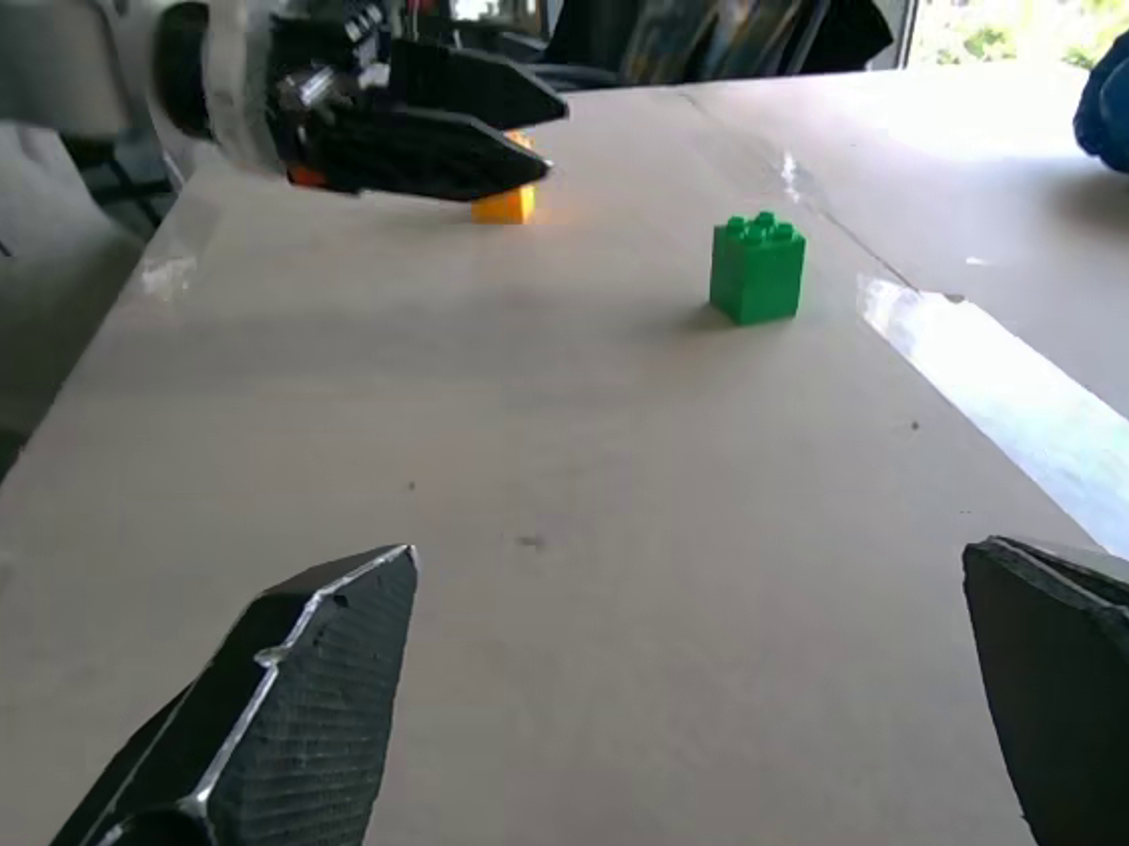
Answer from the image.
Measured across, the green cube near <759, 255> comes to 39 millimeters.
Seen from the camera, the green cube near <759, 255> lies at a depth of 332 millimeters.
